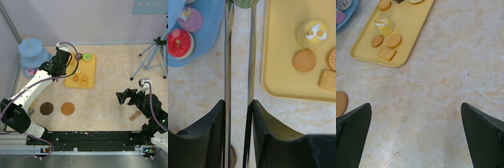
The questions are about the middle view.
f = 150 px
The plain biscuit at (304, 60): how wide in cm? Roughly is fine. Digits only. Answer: 4
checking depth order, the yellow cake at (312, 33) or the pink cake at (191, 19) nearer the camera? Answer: yellow cake
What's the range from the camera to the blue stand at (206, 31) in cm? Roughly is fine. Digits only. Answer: 35
